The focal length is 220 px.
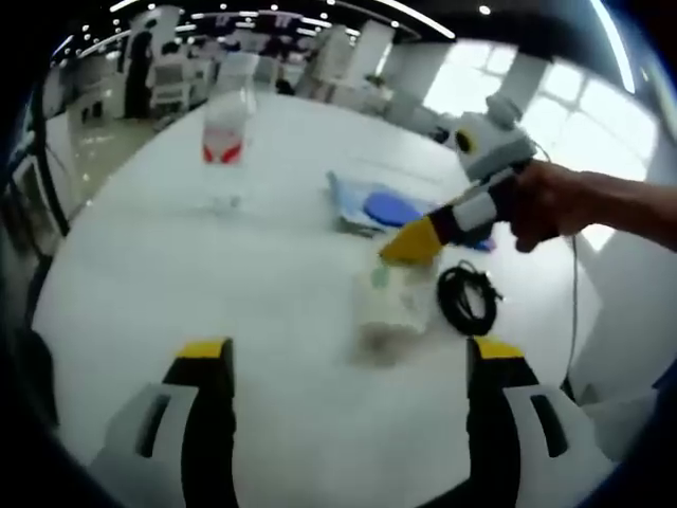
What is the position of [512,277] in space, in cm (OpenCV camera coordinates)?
(33.8, 5.8, 36.8)

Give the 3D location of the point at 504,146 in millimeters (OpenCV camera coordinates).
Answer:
(135, -89, 145)

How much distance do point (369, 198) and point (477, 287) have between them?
21.4 cm

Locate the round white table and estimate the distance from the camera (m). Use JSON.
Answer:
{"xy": [212, 275], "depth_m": 0.176}

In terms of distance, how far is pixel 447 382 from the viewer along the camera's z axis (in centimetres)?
17.8

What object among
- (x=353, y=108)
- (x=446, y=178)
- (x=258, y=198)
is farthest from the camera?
(x=353, y=108)

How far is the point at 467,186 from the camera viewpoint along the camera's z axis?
26.77 inches

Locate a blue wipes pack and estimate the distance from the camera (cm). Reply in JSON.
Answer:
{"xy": [386, 206], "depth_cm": 33.2}

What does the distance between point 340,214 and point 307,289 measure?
0.106m

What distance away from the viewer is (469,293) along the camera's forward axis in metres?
0.282

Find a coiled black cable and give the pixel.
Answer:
(465, 296)

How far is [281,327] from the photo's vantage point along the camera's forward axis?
0.558 ft

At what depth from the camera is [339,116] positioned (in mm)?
737

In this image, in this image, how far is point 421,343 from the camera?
20.2cm

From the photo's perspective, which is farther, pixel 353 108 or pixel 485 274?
pixel 353 108

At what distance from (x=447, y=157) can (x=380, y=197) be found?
2.699 ft

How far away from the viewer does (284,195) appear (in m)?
0.290

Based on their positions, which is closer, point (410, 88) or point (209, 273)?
point (209, 273)

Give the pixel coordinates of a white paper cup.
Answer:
[391,302]

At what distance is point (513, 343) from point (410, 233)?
0.259 meters

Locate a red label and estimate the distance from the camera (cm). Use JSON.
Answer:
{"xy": [225, 143], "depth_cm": 17.2}

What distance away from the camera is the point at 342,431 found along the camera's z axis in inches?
4.91
